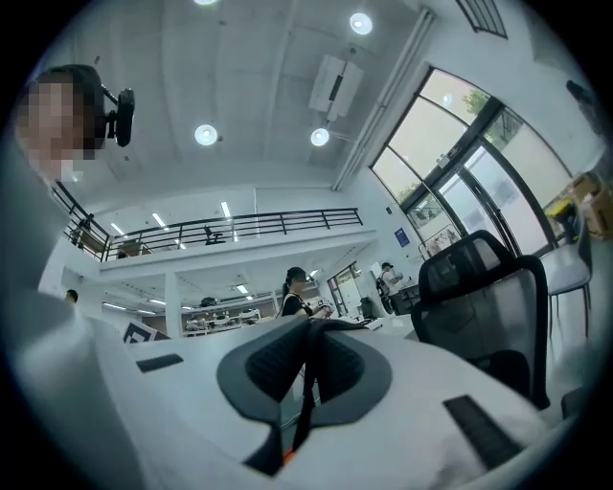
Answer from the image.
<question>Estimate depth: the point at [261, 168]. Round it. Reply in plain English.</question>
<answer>The distance from the camera to the point at [261, 168] is 463 cm.</answer>
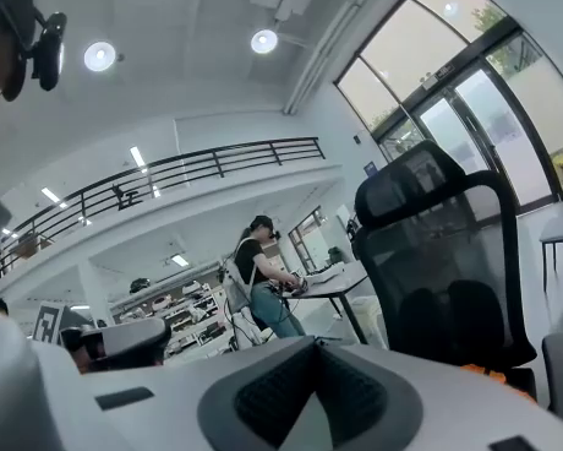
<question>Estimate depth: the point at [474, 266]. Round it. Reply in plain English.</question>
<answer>The distance from the camera to the point at [474, 266] is 32 cm.</answer>
